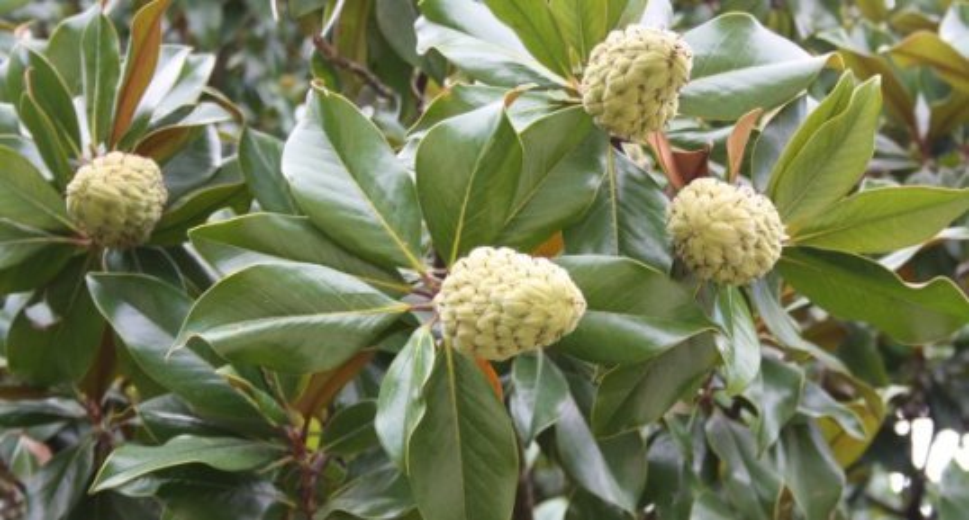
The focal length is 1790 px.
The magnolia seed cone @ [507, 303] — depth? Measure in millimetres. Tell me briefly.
976 mm from the camera.
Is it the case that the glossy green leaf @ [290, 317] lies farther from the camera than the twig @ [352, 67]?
No.
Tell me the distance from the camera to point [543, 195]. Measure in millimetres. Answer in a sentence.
Point [543, 195] sits about 1074 mm away.
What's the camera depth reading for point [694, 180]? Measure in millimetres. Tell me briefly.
About 1110 mm.
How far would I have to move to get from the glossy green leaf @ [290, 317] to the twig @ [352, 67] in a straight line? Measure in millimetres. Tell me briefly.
503 mm
